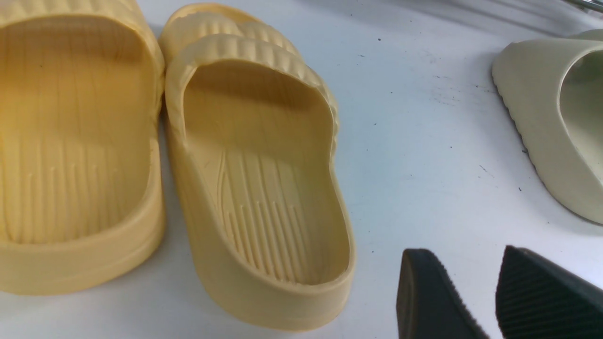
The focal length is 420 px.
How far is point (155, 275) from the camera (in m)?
0.20
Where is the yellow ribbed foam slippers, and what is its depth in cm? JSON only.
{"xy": [255, 179], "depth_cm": 25.0}
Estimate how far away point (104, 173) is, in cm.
22.3
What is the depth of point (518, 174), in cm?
34.4
